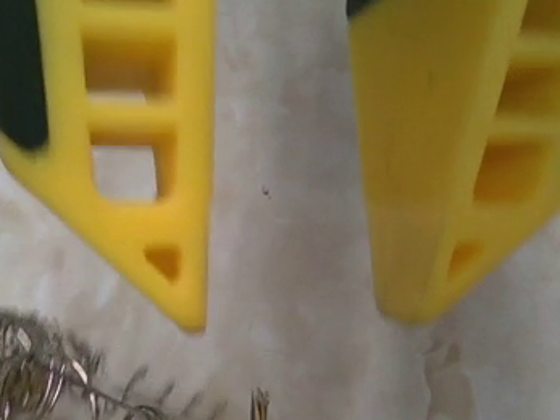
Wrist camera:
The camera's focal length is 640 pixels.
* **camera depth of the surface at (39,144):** 0.076 metres.
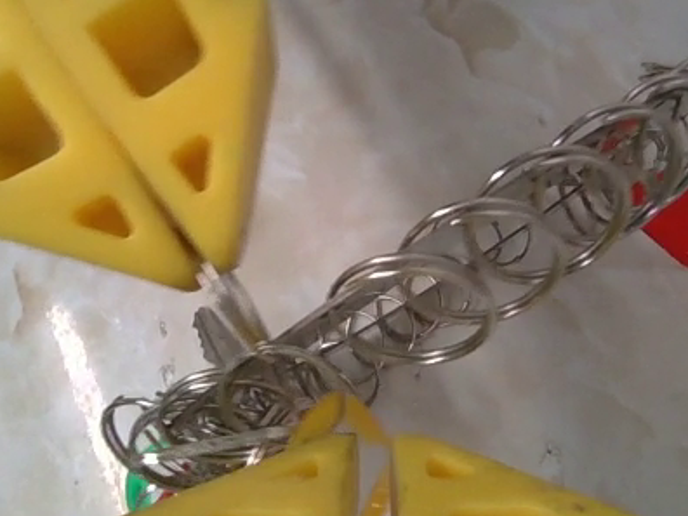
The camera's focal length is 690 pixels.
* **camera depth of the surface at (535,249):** 0.219 metres.
